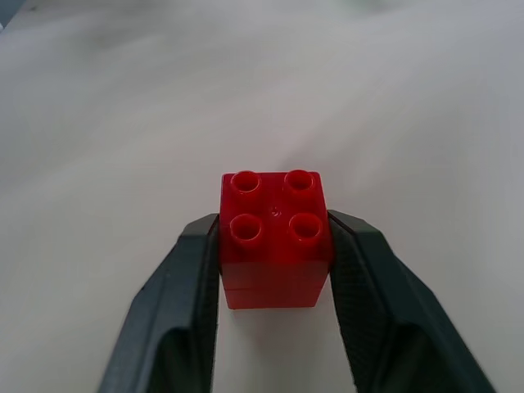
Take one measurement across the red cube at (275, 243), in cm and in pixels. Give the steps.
Real size ~ 4.4 cm
Opposite edges: (274, 172), (276, 307)
Size in the image = sqrt((276 - 274)**2 + (307 - 172)**2) = 135 px
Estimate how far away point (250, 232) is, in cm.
8.6
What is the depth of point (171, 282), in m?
0.06
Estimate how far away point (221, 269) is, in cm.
8.4
